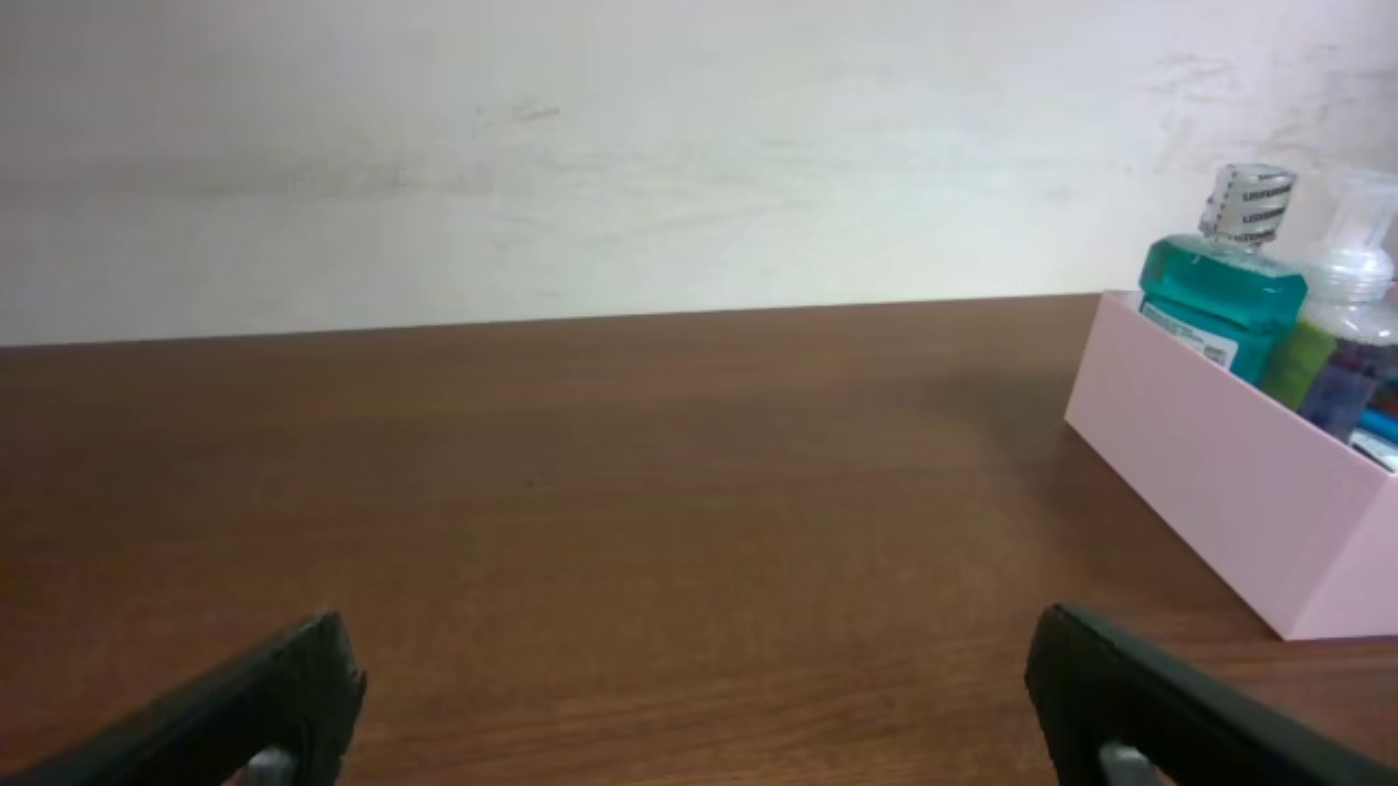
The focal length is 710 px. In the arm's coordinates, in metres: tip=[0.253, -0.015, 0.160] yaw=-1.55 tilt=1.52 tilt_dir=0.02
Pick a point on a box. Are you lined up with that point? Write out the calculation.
Box: at (1278, 503)
Spot straight below the gripper: below the image
Gap right in the image ≈ 0.259 m
Gap up in the image ≈ 0.184 m
Image right, in the arm's axes = (cos(yaw), sin(yaw)) = (cos(-1.55), sin(-1.55)) = (0.021, -1.000)
Image up, in the arm's axes = (-sin(yaw), cos(yaw)) = (1.000, 0.021)
Move = gap right × image right + gap up × image up = 0.259 × (0.021, -1.000) + 0.184 × (1.000, 0.021) = (0.189, -0.255) m
Goal = tip + move = (0.253, -0.015) + (0.189, -0.255) = (0.442, -0.270) m
Length of the move = √(0.189² + (-0.255)²) = 0.317 m
Lined up (within 0.02 m)? 0.317 ≥ 0.02, so no
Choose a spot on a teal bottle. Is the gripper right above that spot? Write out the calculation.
Teal bottle: at (1226, 295)
Spot straight below the gripper: below the image
Gap right in the image ≈ 0.266 m
Gap up in the image ≈ 0.268 m
Image right, in the arm's axes = (cos(yaw), sin(yaw)) = (cos(-1.55), sin(-1.55)) = (0.021, -1.000)
Image up, in the arm's axes = (-sin(yaw), cos(yaw)) = (1.000, 0.021)
Move = gap right × image right + gap up × image up = 0.266 × (0.021, -1.000) + 0.268 × (1.000, 0.021) = (0.274, -0.260) m
Goal = tip + move = (0.253, -0.015) + (0.274, -0.260) = (0.527, -0.275) m
Length of the move = √(0.274² + (-0.260)²) = 0.378 m
Lined up (within 0.02 m)? 0.378 ≥ 0.02, so no
